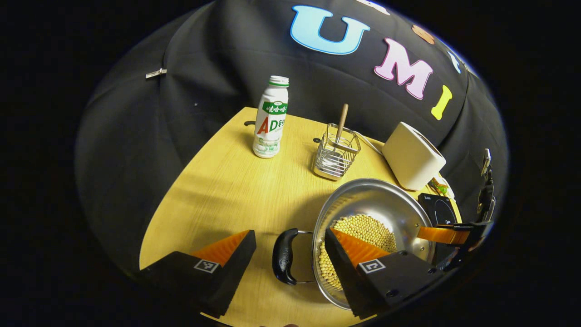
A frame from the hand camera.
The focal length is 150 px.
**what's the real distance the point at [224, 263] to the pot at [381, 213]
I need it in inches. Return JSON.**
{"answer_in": 12.0}

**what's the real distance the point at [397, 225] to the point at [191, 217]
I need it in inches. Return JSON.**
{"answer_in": 15.8}

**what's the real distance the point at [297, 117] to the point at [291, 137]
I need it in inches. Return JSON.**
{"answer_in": 7.1}

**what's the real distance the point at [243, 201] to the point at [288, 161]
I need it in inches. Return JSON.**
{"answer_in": 6.2}

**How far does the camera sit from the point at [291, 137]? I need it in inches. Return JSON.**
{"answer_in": 17.0}

